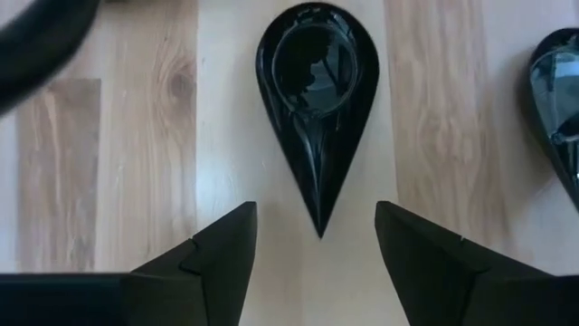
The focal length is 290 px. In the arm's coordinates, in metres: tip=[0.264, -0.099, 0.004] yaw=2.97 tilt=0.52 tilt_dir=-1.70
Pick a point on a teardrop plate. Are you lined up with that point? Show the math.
Teardrop plate: at (316, 100)
Going straight down, the gripper lands at: (316, 216)
Error right in the picture ≈ 0.001 m
Error up in the picture ≈ 0.047 m
Picture right, in the arm's axes = (cos(yaw), sin(yaw)) = (cos(2.97), sin(2.97)) = (-0.985, 0.171)
Picture up, in the arm's axes = (-sin(yaw), cos(yaw)) = (-0.171, -0.985)
Move = error right * picture right + error up * picture up = 0.001 * (-0.985, 0.171) + 0.047 * (-0.171, -0.985) = (-0.009, -0.046) m
Goal = tip + move = (0.264, -0.099) + (-0.009, -0.046) = (0.255, -0.145) m
Distance to move = sqrt((-0.009)^2 + (-0.046)^2) = 0.047 m
Lined up (within 0.02 m)? 0.047 >= 0.02, so no
